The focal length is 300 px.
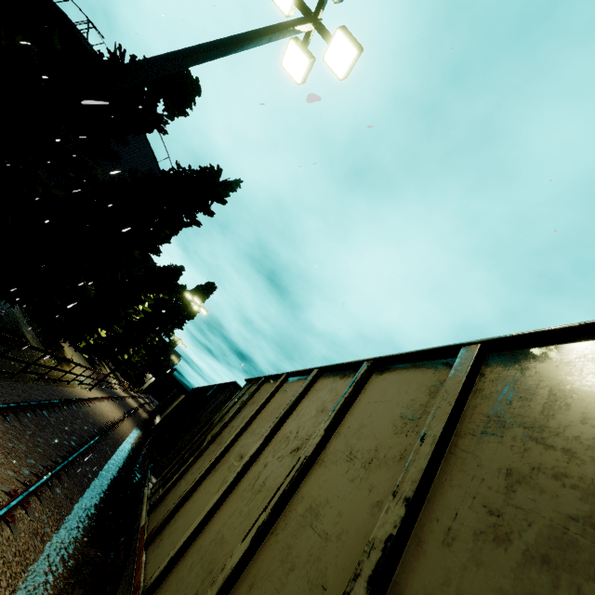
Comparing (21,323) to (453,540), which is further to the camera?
(21,323)

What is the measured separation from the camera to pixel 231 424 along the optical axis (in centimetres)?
538

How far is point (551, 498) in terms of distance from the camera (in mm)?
1137

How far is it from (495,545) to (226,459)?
3.66 meters

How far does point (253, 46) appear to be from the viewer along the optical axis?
215 inches

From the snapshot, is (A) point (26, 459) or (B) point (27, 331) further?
(B) point (27, 331)

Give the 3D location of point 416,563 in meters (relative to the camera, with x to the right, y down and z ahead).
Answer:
(0.52, 1.17, 1.30)

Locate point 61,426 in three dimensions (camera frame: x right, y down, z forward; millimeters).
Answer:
(-8262, 4514, 10430)

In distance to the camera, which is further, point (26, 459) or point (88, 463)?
point (88, 463)

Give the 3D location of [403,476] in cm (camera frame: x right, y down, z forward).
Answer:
(57, 97, 162)

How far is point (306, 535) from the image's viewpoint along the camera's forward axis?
191cm

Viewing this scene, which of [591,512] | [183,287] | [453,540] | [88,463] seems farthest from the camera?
[183,287]

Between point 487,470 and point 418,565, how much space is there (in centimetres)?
52

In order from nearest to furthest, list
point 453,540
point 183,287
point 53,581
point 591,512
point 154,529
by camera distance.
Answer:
point 591,512 → point 453,540 → point 154,529 → point 53,581 → point 183,287

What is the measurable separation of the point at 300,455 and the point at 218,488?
5.34 feet

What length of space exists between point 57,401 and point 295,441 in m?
12.7

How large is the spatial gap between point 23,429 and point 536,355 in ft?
36.4

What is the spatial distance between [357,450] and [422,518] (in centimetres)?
78

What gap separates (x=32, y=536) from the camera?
5.03m

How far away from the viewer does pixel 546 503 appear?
114 cm

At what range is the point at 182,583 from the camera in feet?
8.21

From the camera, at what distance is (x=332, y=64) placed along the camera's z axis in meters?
6.63

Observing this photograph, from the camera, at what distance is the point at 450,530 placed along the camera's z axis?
1310mm
